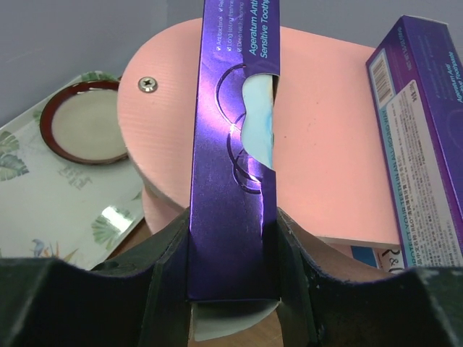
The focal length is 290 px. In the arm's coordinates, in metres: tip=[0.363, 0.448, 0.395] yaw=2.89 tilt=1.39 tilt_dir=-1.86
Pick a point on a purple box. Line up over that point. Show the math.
Purple box: at (232, 252)
Going straight down, the gripper lands at: (234, 212)
Gap right in the image ~ -0.005 m
Gap up in the image ~ -0.026 m
Image right, in the arm's axes = (cos(yaw), sin(yaw)) = (cos(2.89), sin(2.89)) = (-0.969, 0.249)
Image up, in the arm's axes = (-sin(yaw), cos(yaw)) = (-0.249, -0.969)
Move = gap right * image right + gap up * image up = -0.005 * (-0.969, 0.249) + (-0.026) * (-0.249, -0.969) = (0.011, 0.024) m
New position = tip + move = (0.363, 0.448) + (0.011, 0.024) = (0.374, 0.472) m
Distance to move = sqrt(0.011**2 + 0.024**2) = 0.026 m
Lined up before moving (within 0.02 m)? 0.026 >= 0.02, so no
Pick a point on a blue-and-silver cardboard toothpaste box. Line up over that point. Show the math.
Blue-and-silver cardboard toothpaste box: at (415, 70)
Going straight down, the gripper lands at: (234, 212)
Gap right in the image ~ 0.113 m
Gap up in the image ~ 0.094 m
Image right, in the arm's axes = (cos(yaw), sin(yaw)) = (cos(2.89), sin(2.89)) = (-0.969, 0.249)
Image up, in the arm's axes = (-sin(yaw), cos(yaw)) = (-0.249, -0.969)
Move = gap right * image right + gap up * image up = 0.113 * (-0.969, 0.249) + 0.094 * (-0.249, -0.969) = (-0.133, -0.063) m
New position = tip + move = (0.363, 0.448) + (-0.133, -0.063) = (0.230, 0.385) m
Distance to move = sqrt((-0.133)**2 + (-0.063)**2) = 0.147 m
Lined up before moving (within 0.02 m)? 0.147 >= 0.02, so no
